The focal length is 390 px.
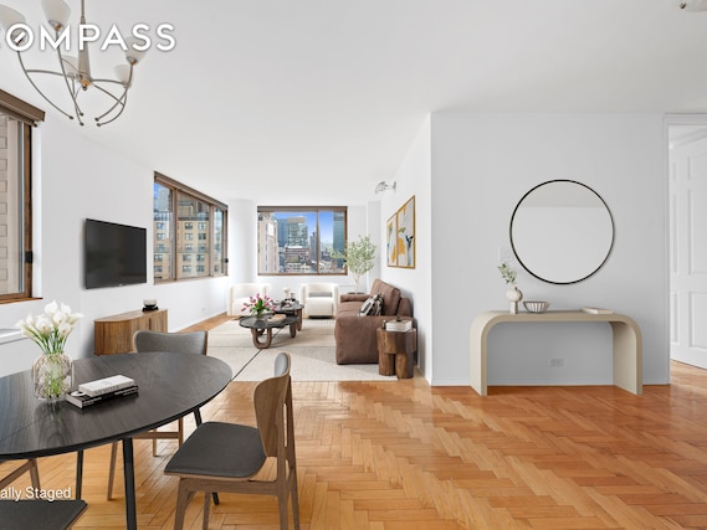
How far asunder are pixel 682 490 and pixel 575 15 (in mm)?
2704

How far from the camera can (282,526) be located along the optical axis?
57.3 inches

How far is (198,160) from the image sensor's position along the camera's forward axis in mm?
5519

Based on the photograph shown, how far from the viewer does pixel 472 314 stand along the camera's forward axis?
3818 millimetres

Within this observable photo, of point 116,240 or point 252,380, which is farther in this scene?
point 116,240

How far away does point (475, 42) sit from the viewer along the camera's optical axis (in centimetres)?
258

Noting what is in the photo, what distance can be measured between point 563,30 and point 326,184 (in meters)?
5.16

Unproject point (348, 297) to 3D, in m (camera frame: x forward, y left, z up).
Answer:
(7.56, 0.10, -0.62)

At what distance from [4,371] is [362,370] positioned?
316 centimetres

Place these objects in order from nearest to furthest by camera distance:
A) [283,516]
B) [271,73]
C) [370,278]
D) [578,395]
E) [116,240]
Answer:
[283,516] → [271,73] → [578,395] → [116,240] → [370,278]

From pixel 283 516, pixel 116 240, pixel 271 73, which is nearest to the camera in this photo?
pixel 283 516

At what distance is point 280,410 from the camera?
1.51m

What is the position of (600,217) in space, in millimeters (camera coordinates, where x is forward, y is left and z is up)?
(3831, -2393, 456)

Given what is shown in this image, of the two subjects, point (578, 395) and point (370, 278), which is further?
point (370, 278)

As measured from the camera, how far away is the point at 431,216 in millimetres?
3808

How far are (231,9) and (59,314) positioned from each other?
6.03 ft

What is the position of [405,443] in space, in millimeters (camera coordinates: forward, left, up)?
(2627, -347, -1196)

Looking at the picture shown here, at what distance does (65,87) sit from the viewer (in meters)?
3.20

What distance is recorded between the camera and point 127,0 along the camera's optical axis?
7.00ft

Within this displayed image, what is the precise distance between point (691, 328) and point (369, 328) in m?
3.62

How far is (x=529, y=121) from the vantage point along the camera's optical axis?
151 inches

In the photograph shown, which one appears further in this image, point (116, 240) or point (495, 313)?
point (116, 240)

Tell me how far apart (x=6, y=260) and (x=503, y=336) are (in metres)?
4.69
